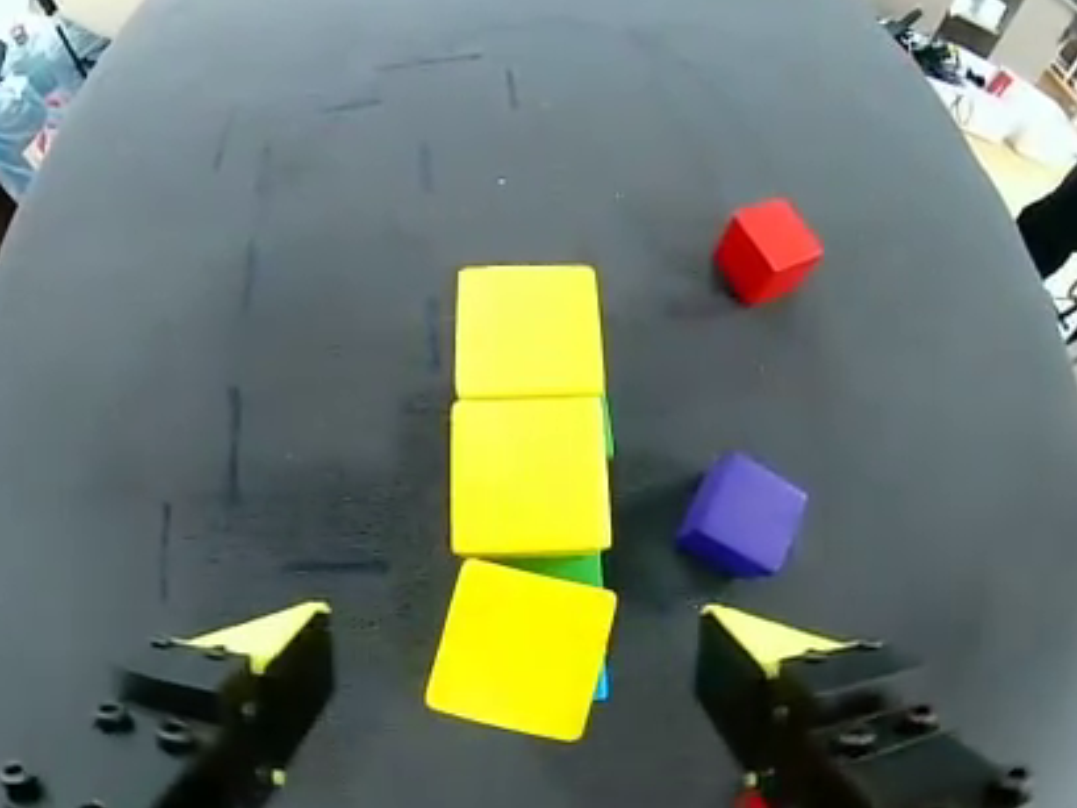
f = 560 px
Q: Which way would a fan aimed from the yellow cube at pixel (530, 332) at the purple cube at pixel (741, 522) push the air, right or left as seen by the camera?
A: right
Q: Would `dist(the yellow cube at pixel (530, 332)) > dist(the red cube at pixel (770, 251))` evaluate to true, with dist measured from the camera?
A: no
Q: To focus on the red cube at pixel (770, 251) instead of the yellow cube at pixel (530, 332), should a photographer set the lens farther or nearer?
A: farther
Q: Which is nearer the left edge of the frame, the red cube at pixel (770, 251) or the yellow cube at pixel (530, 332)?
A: the yellow cube
